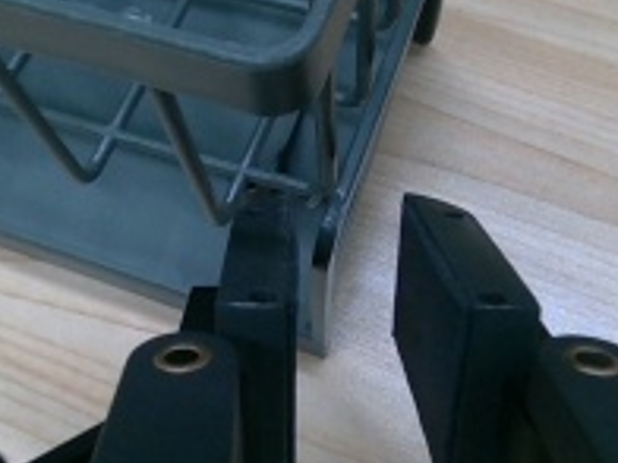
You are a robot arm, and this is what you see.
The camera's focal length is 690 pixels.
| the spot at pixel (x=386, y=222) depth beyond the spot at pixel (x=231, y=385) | 104 mm |
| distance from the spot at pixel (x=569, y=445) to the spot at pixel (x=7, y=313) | 141 mm |
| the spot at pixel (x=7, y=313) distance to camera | 166 mm |
